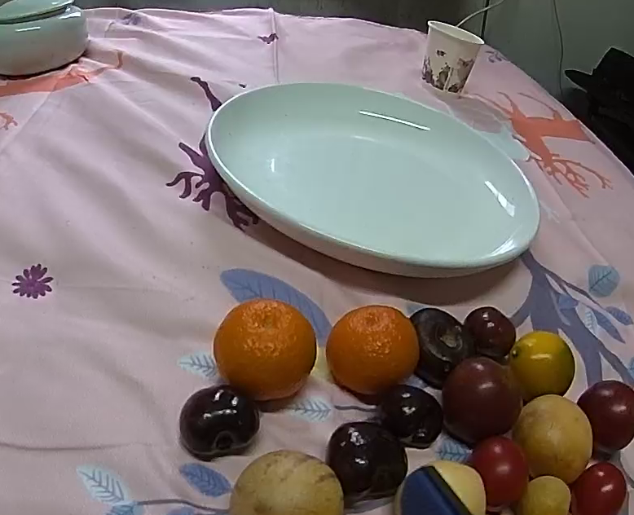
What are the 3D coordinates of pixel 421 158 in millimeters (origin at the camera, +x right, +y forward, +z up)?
(95, 435, 88)

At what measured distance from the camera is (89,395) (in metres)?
0.207

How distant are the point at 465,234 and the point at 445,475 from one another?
211mm

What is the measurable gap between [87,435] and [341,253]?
168 millimetres

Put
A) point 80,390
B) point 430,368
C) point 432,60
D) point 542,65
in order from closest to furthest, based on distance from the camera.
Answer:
point 80,390 < point 430,368 < point 432,60 < point 542,65

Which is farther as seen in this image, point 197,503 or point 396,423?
point 396,423

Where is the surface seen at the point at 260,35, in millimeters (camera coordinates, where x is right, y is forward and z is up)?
(-64, 656, 314)

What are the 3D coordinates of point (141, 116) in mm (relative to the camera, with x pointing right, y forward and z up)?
(-151, 419, 130)

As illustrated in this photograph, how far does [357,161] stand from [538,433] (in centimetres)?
26.1

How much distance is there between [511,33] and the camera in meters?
1.268

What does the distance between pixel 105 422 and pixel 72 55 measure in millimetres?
509

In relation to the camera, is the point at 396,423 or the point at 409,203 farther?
the point at 409,203

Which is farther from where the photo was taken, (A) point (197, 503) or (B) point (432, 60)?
(B) point (432, 60)

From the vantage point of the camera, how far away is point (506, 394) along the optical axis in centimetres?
21.7

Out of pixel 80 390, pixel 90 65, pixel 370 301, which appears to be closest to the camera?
pixel 80 390

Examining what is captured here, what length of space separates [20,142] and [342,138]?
0.920ft

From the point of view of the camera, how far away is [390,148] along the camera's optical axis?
1.435ft

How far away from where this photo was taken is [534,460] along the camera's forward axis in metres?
0.209

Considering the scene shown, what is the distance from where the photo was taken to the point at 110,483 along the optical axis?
17.7 cm

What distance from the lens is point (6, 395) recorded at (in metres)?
0.196

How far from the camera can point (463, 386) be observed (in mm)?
220

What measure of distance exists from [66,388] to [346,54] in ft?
1.912

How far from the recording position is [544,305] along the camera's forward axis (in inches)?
12.56
